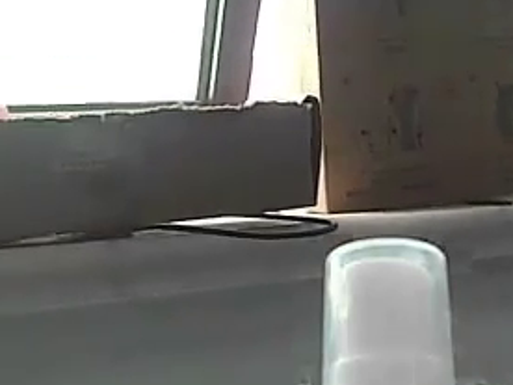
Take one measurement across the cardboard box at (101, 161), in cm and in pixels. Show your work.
True span ≈ 5.7 cm
Edges: (98, 114), (108, 234)
Apparent span = √((108 - 98)² + (234 - 114)²) = 120 px
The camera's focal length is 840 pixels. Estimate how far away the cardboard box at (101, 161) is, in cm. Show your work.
Depth = focal length · true span / apparent span = 840 · 5.7 / 120 = 39.9 cm
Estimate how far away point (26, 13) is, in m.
0.701
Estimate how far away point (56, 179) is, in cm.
39.5
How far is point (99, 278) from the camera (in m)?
0.407
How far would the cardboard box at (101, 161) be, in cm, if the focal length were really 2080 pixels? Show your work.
Depth = focal length · true span / apparent span = 2080 · 5.7 / 120 = 98.8 cm
